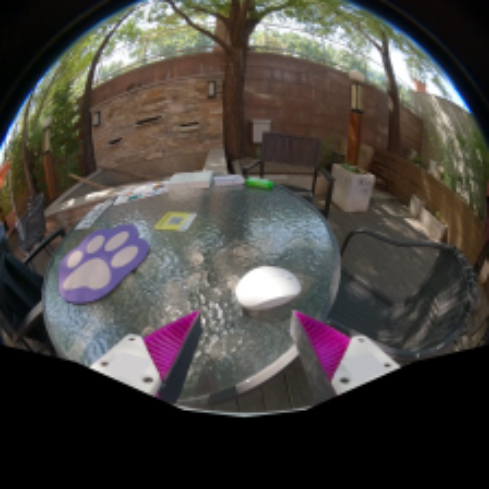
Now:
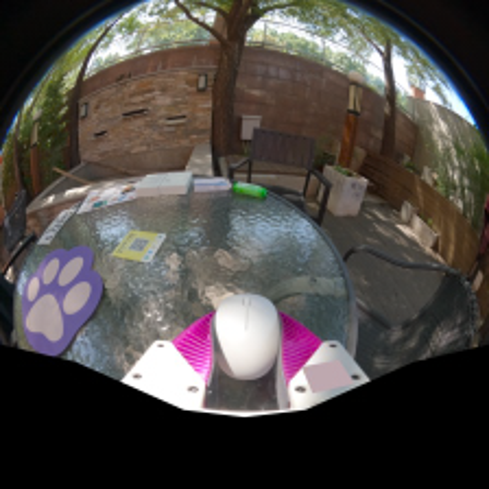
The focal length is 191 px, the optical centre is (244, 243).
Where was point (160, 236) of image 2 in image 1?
[192, 215]
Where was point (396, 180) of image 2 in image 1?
[403, 175]
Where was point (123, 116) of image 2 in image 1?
[136, 125]
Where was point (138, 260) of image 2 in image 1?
[176, 230]
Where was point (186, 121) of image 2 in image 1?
[199, 127]
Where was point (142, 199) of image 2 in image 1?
[173, 192]
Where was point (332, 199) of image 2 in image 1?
[340, 195]
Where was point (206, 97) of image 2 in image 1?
[216, 103]
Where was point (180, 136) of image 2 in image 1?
[194, 142]
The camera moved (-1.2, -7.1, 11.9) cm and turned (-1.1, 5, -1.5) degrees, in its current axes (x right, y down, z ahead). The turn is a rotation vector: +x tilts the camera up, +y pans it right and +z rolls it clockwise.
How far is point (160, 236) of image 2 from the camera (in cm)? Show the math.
Match in image 1: (192, 215)
Lens distortion: too large to triangulate
Depth ≈ 34.1 cm
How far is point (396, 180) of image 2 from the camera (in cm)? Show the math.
Match in image 1: (403, 175)
Lens distortion: too large to triangulate
Depth ≈ 253.9 cm
